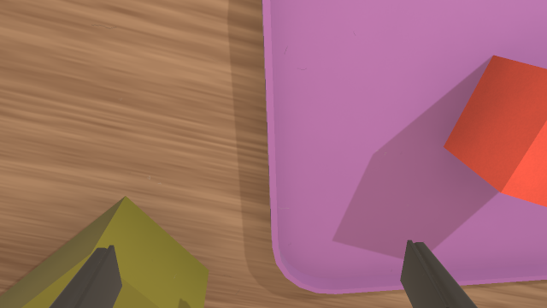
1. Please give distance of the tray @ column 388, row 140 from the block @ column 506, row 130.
5.2 centimetres
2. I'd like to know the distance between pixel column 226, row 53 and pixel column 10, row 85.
9.9 centimetres
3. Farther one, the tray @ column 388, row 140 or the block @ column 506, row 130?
the tray
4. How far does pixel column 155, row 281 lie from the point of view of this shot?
17.8 centimetres
